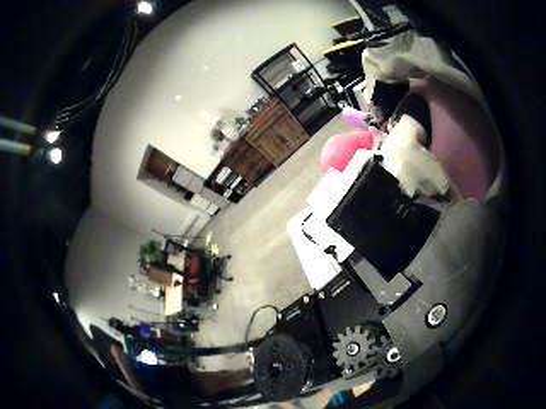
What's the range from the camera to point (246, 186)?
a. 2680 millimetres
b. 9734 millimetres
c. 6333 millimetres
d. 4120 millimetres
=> a
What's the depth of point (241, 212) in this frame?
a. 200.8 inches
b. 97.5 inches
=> b
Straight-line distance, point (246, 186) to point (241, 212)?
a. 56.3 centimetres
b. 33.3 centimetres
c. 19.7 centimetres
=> a
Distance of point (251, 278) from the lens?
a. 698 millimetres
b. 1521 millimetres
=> b
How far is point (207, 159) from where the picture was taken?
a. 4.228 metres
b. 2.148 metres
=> b
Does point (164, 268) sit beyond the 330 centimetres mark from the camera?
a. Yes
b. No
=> b
